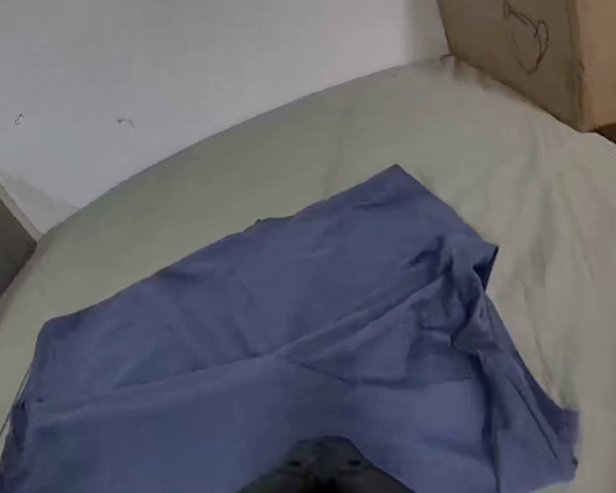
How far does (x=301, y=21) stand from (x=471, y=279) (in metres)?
0.857

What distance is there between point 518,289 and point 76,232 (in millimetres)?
1076

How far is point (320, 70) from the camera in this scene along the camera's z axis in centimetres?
94.4

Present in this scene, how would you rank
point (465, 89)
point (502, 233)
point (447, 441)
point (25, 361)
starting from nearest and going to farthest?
point (447, 441), point (502, 233), point (25, 361), point (465, 89)

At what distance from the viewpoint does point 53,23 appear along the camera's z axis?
0.781 metres

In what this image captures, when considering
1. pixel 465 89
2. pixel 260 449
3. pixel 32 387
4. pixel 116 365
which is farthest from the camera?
pixel 465 89

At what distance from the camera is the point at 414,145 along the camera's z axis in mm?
524

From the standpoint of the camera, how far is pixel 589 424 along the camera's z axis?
17.3 cm

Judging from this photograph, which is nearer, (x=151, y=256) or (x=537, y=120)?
(x=537, y=120)

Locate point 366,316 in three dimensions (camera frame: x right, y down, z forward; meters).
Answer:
(0.050, 0.058, 0.304)

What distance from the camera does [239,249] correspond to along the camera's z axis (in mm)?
449

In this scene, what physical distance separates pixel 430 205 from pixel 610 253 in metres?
0.193

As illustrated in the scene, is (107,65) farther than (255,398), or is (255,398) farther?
(107,65)

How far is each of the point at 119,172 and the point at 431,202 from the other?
1.036 m

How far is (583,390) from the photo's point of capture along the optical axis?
192 mm

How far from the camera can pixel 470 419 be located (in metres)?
0.212

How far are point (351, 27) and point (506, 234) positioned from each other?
2.597ft

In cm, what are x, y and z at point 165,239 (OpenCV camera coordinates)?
(-24.2, -1.5, 60.0)

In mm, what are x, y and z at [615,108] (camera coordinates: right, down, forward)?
(437, -216, 392)

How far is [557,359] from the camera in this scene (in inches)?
8.55

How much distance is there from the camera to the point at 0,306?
0.835 metres

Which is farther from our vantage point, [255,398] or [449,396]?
[255,398]

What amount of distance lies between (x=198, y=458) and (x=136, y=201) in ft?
2.461
